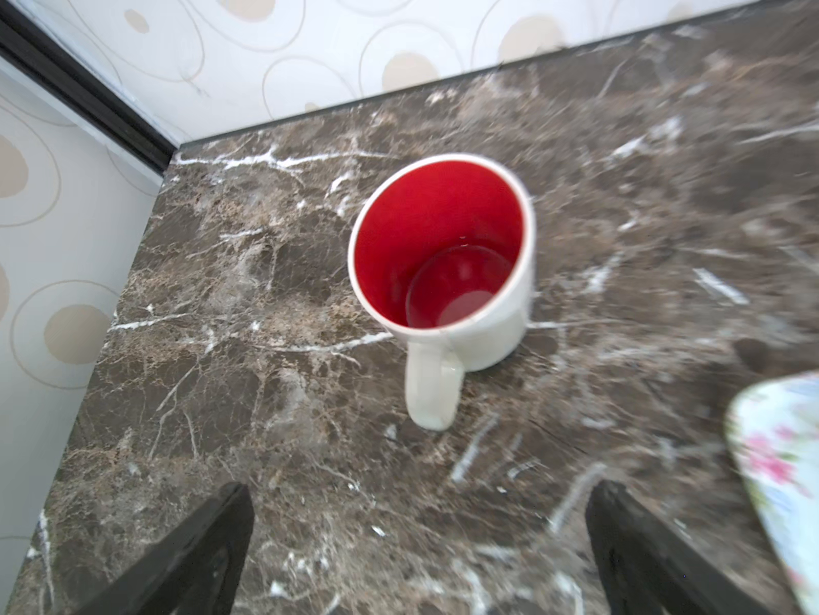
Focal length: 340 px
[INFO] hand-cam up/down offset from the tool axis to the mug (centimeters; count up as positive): +1.8
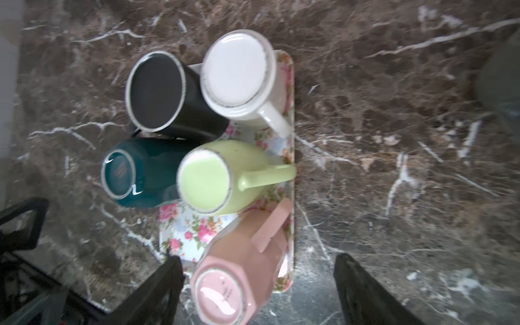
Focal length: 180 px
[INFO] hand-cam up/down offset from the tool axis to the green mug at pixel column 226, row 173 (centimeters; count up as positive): +1.0
